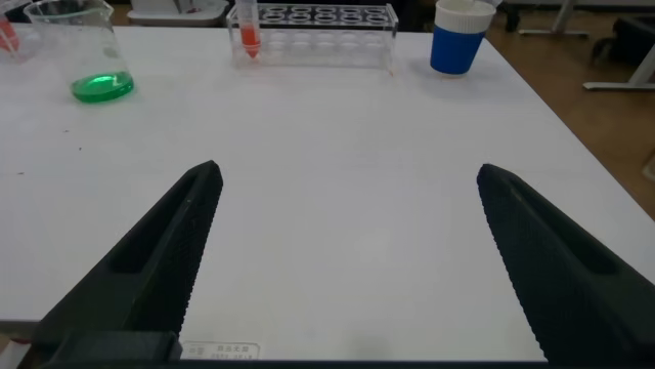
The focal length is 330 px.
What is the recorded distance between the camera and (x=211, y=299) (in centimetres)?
23.8

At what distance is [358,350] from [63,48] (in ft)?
1.471

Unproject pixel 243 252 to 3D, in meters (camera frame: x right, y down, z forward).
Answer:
(-0.066, 0.052, 0.267)

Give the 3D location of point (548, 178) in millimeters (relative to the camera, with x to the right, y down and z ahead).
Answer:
(227, -10, 335)

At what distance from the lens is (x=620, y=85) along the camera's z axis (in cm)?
193.4

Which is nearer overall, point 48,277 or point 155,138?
point 48,277

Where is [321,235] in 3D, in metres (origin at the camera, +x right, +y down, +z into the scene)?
(-0.003, 0.039, 0.280)

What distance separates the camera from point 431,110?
0.425 metres

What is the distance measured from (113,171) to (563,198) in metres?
0.443

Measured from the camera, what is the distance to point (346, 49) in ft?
1.690

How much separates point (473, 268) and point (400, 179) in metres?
0.109

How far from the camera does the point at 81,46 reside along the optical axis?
382 mm

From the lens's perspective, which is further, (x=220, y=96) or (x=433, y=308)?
(x=220, y=96)

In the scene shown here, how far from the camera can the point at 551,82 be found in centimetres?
204.4

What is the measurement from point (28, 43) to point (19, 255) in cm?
48.9

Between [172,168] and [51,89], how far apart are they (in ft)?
0.886

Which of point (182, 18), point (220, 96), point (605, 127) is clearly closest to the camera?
point (220, 96)

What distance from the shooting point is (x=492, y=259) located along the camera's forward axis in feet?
0.871

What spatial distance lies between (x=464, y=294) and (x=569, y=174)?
0.200 meters

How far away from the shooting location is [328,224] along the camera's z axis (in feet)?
0.947

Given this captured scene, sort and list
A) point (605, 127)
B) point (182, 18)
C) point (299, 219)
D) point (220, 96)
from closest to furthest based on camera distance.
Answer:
point (299, 219) → point (220, 96) → point (605, 127) → point (182, 18)

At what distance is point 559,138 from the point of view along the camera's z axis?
0.384 metres

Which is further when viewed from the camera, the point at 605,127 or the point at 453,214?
the point at 605,127
